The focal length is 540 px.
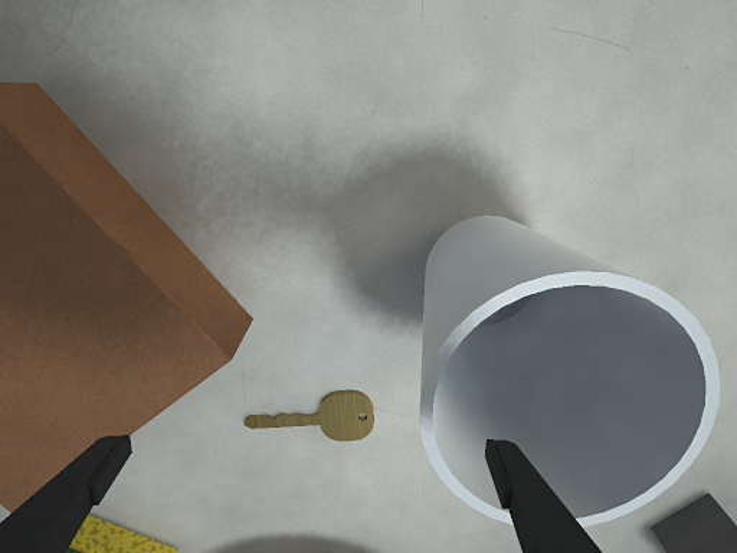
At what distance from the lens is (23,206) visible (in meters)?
0.170

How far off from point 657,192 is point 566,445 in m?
0.108

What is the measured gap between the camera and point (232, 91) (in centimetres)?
19.3

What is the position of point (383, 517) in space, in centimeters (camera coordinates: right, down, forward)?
(0.7, 11.3, 25.4)

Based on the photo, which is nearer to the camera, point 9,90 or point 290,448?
point 9,90

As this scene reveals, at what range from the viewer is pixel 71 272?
6.96 inches

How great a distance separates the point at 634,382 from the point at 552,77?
4.27 inches

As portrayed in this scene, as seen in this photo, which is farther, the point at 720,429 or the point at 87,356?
the point at 720,429

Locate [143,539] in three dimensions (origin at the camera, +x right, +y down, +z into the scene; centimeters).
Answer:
(-10.6, 12.4, 25.5)

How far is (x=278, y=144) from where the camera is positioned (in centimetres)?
19.9

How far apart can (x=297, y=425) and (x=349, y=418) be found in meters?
0.023

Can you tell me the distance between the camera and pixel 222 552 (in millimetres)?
262

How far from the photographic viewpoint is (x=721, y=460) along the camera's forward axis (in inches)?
9.53

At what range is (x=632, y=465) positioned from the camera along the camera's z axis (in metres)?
0.136

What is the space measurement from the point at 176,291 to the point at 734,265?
0.212 meters

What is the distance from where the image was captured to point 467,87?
19.2 centimetres

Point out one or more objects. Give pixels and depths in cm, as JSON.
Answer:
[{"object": "cup", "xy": [557, 372], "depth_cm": 17.7}, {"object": "key", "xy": [330, 416], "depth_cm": 23.3}, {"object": "box", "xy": [89, 300], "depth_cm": 18.0}]

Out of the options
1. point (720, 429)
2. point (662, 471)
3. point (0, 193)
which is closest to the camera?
point (662, 471)
